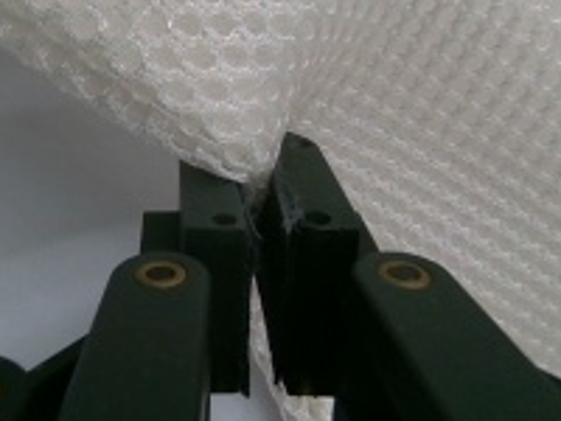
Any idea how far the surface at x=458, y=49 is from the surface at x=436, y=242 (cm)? roughly 5.0 cm
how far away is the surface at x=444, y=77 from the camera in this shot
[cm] roughly 14.5 cm
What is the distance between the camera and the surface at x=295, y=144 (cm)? roughly 12.1 cm
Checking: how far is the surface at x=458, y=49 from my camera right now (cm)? roughly 14.1 cm
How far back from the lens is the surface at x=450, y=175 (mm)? roughly 160 mm
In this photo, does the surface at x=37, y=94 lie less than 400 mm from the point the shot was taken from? yes
